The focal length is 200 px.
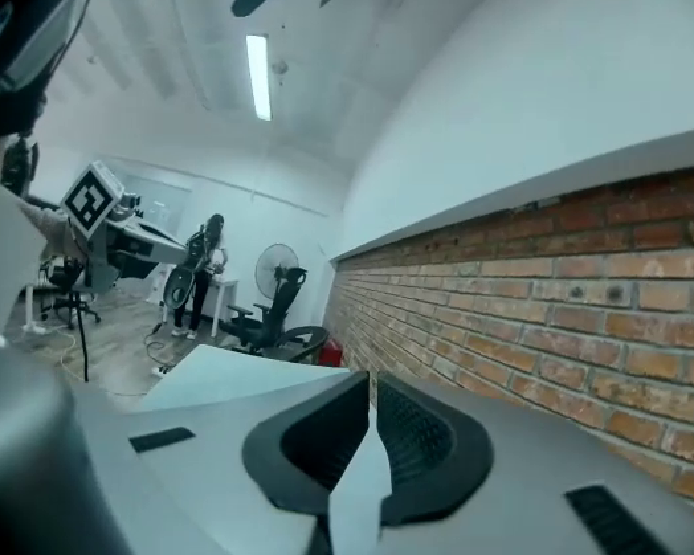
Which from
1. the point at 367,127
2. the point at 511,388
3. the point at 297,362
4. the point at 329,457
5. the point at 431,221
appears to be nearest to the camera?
the point at 329,457

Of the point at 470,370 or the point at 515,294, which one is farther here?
the point at 470,370

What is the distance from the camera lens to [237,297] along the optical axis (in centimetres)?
303.9

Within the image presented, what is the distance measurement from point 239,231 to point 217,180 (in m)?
0.966

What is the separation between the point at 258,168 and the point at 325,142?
1.185 meters

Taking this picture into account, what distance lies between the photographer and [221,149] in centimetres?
288.5

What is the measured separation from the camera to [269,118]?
7.247ft

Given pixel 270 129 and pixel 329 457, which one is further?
pixel 270 129

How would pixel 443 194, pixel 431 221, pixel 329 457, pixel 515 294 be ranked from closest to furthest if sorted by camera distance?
pixel 329 457
pixel 515 294
pixel 443 194
pixel 431 221

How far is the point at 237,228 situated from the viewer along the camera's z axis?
3029 millimetres

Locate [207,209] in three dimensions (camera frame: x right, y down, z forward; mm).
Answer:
(-2297, -1082, 2904)

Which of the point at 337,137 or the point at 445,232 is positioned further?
the point at 337,137

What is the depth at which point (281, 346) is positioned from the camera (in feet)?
6.319

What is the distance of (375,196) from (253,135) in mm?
2999

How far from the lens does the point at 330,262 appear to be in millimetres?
3309

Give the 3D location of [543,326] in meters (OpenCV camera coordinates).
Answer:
(0.461, 0.119, 0.334)

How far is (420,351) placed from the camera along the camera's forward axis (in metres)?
0.768

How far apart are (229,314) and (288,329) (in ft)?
3.188

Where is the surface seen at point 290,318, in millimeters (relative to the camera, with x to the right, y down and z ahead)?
(-924, 665, 3216)

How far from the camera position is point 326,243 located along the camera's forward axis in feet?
10.997

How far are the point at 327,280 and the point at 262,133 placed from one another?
9.410 feet

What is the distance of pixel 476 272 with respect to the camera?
595 millimetres

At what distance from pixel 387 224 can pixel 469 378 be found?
0.897 meters
